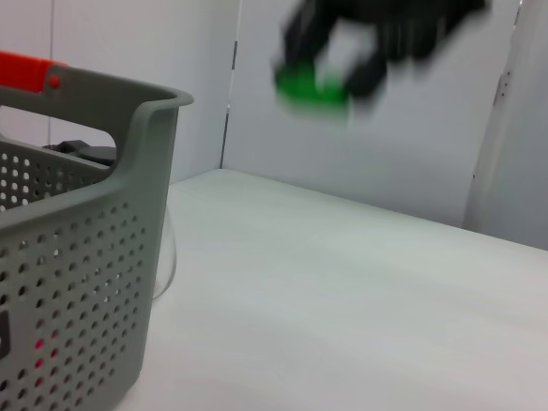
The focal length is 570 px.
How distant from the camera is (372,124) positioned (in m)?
0.87

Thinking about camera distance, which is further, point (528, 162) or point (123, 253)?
point (528, 162)

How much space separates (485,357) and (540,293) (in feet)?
0.65

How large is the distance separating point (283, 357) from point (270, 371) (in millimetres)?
22

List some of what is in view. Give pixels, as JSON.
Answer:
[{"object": "block", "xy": [312, 83]}]

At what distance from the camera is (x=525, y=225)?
83.6 cm

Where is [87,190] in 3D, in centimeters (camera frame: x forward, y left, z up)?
(25.7, 8.4, 0.7)

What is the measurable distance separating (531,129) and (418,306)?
0.39 m

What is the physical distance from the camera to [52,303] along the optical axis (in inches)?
10.13

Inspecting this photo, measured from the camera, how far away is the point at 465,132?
32.64 inches

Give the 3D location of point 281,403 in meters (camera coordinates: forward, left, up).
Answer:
(0.384, -0.005, -0.132)

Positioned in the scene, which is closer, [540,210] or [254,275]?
[254,275]

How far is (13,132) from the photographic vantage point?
54.7cm

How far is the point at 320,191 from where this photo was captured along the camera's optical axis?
3.008 feet

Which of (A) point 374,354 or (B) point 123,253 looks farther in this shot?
(A) point 374,354

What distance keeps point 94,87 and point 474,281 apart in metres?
0.46

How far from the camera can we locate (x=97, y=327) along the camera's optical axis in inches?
11.74

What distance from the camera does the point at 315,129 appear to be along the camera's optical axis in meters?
0.90
